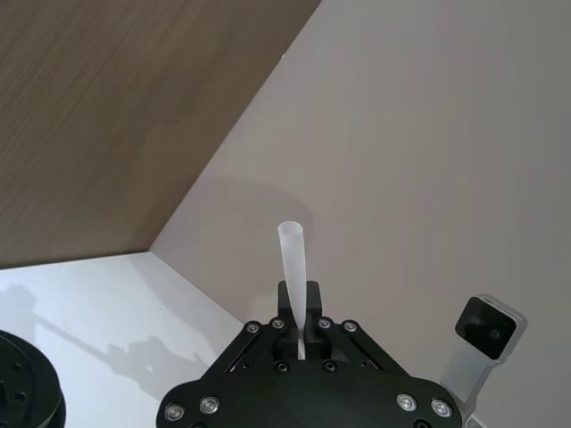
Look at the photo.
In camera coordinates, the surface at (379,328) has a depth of 68.0 cm.
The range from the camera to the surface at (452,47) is 64.3 cm.
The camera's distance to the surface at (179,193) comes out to 69.4 cm.
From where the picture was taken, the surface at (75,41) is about 30.1 cm away.
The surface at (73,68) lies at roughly 31.7 cm from the camera.
